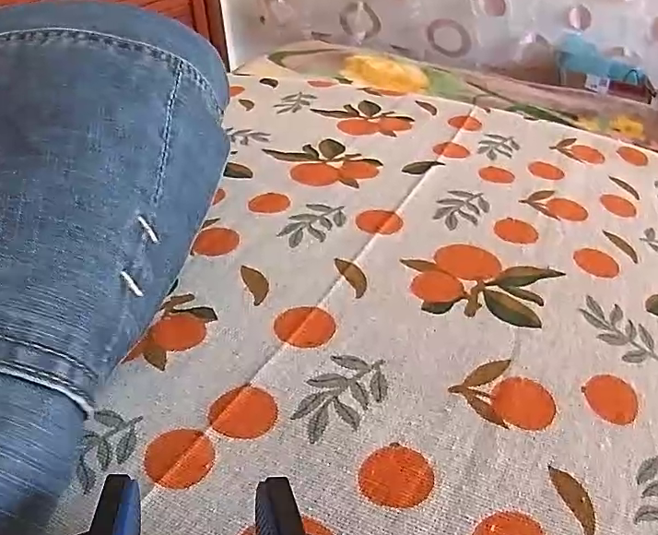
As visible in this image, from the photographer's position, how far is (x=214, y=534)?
0.122 metres

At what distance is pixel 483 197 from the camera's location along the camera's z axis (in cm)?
25.2

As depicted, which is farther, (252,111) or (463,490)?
(252,111)

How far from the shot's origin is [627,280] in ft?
0.699

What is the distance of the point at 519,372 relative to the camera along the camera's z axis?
16.6 centimetres

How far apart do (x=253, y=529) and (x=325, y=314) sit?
0.260ft

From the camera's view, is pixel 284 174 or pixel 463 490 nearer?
pixel 463 490

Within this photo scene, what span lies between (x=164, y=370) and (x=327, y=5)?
2038 millimetres

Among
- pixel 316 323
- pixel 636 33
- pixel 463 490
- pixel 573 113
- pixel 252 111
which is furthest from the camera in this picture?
pixel 636 33

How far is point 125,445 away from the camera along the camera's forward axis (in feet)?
0.467

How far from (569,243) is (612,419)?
3.58 inches

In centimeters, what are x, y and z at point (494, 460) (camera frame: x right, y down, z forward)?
(4.5, 4.8, 14.0)

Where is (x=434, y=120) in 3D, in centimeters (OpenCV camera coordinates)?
(6.4, -8.6, 32.5)

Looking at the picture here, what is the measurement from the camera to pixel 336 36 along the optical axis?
6.579 ft

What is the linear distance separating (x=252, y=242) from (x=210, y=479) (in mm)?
108

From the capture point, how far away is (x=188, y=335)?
178mm

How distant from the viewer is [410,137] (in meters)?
0.304

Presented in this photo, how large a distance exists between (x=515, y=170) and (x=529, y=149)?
0.103ft

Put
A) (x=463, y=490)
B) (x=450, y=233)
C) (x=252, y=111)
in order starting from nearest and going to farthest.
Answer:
(x=463, y=490) → (x=450, y=233) → (x=252, y=111)

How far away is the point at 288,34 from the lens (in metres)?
2.068

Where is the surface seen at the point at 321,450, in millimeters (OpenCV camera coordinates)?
(-1, 47, 142)

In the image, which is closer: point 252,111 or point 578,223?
point 578,223

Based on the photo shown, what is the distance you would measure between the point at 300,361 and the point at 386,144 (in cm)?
16.2
